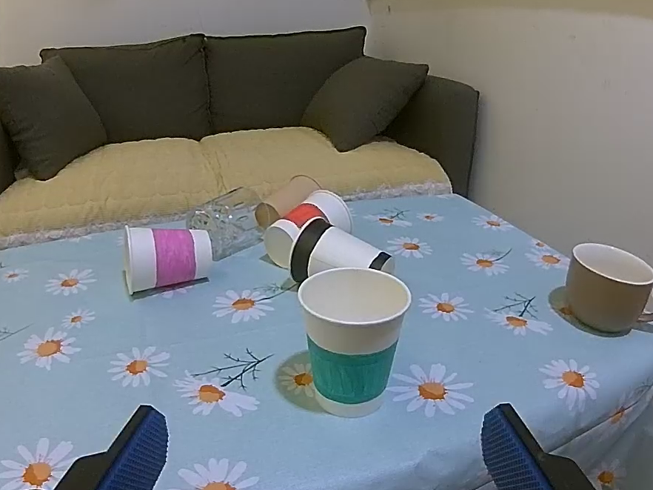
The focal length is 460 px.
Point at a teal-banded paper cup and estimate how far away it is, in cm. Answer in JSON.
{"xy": [353, 341], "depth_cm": 28.2}
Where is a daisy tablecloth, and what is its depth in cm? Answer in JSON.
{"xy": [44, 388], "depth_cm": 32.8}
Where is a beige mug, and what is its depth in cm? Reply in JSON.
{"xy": [611, 285], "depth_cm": 38.6}
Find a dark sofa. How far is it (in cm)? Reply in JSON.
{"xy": [207, 121], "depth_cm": 135.0}
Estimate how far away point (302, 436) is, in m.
0.31
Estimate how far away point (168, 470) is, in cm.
27.2
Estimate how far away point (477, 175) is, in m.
1.16
